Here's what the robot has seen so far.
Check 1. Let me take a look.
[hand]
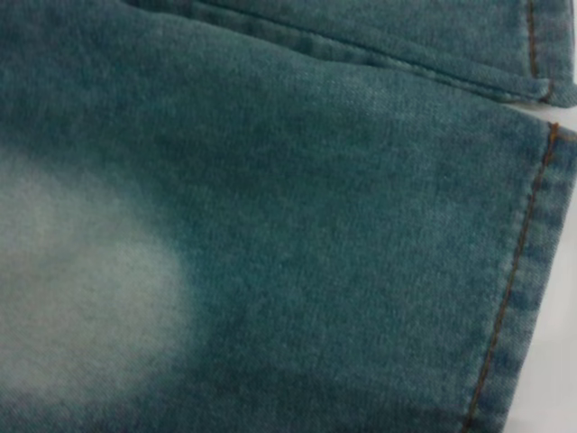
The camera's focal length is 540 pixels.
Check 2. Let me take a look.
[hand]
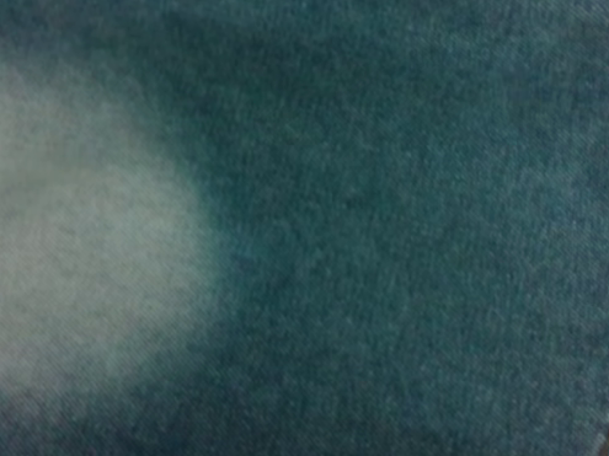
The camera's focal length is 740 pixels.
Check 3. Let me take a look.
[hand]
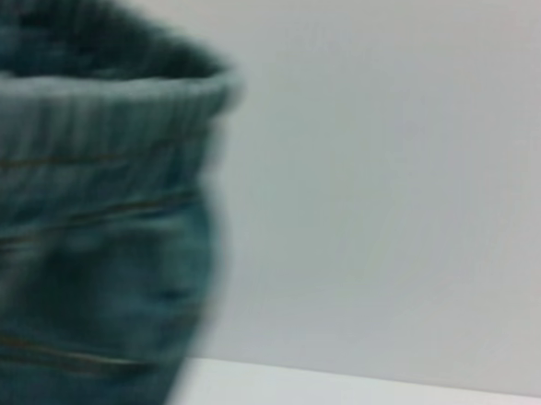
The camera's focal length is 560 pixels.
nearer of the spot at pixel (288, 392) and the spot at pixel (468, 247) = spot at pixel (468, 247)
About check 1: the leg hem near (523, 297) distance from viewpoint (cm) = 21
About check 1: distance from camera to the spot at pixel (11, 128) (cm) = 23
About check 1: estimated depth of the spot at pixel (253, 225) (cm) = 22
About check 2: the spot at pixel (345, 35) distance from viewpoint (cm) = 21
